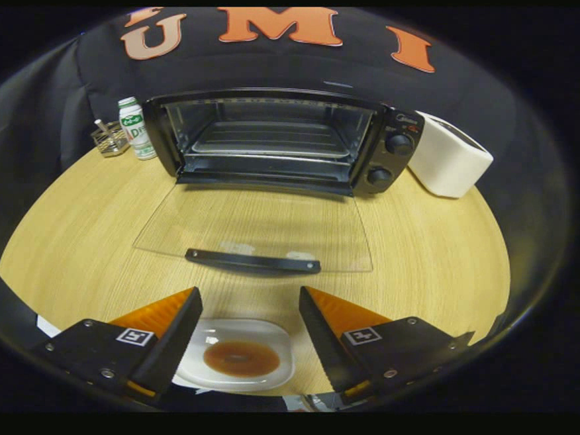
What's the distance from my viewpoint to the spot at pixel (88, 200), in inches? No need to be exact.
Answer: Approx. 11 inches.
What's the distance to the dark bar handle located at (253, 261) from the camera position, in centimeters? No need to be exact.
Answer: Approx. 21 centimeters.
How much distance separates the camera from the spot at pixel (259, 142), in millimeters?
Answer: Approx. 320 millimeters.
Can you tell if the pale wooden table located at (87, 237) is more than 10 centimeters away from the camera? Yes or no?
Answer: Yes.
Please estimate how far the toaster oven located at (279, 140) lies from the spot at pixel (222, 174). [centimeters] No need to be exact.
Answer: Approx. 11 centimeters.
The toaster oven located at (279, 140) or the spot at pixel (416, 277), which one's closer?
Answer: The spot at pixel (416, 277).
